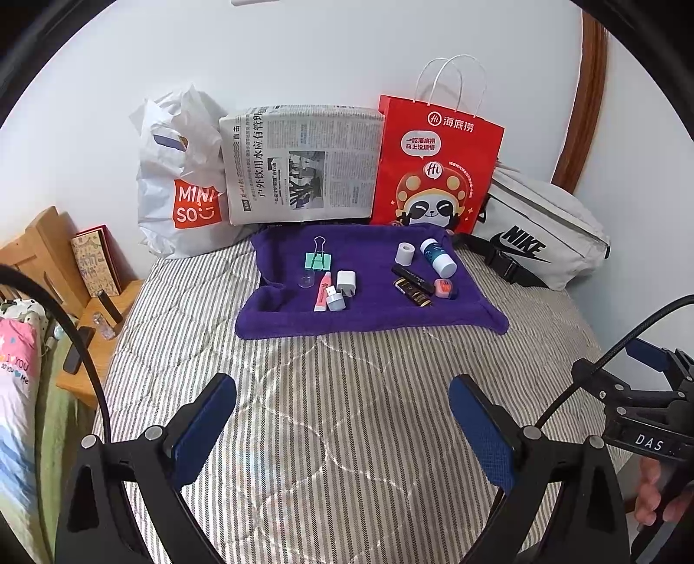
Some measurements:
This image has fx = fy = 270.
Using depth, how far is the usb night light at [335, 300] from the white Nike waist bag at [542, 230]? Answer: I get 432 mm.
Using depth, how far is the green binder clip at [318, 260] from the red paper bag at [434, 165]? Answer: I get 271 mm.
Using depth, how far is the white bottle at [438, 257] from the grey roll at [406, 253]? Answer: I get 57 mm.
